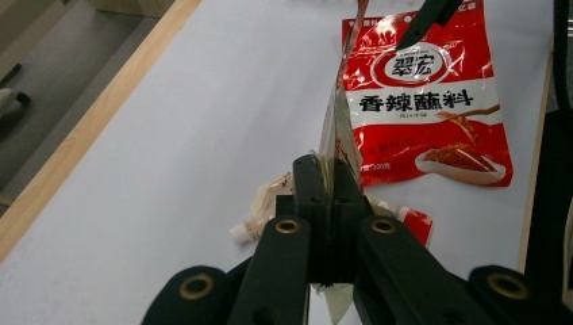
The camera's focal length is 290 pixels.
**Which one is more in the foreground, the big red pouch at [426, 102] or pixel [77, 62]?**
the big red pouch at [426, 102]

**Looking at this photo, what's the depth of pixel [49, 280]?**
324 millimetres

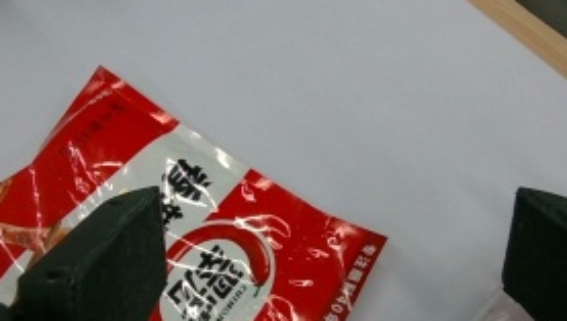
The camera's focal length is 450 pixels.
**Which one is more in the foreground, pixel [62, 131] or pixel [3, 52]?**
pixel [62, 131]

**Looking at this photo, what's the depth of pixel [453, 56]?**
393 millimetres

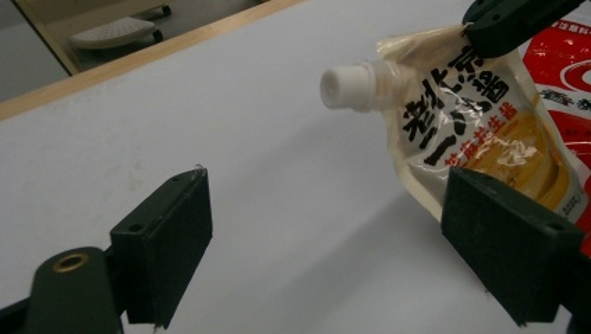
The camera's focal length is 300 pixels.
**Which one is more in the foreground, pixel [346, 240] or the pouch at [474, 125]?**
the pouch at [474, 125]

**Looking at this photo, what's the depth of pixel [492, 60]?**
150 millimetres

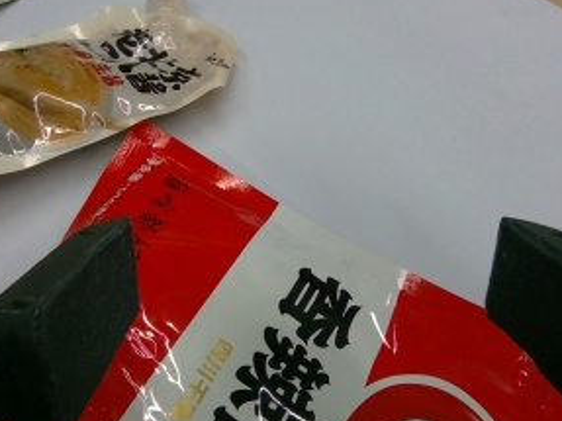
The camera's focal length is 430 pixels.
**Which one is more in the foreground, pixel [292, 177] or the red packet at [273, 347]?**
the red packet at [273, 347]

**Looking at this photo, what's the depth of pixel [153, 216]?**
143 millimetres

